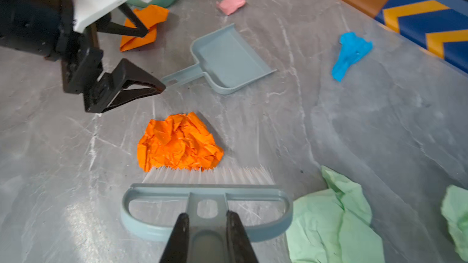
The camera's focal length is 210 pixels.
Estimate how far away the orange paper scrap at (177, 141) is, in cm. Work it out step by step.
True size ≈ 11.1 cm
Edge pixels: (138, 143), (214, 140)
Size in pixels = √((214 - 138)² + (143 - 140)²) = 76 px
Depth = focal length · true size / size in pixels = 210 · 11.1 / 76 = 30.7 cm
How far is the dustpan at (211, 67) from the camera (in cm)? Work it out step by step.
True size ≈ 16.8 cm
Edge pixels: (170, 88), (251, 47)
Size in pixels = √((251 - 170)² + (88 - 47)²) = 91 px
Depth = focal length · true size / size in pixels = 210 · 16.8 / 91 = 38.8 cm
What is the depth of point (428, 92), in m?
0.330
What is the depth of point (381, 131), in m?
0.307
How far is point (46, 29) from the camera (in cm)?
17.5
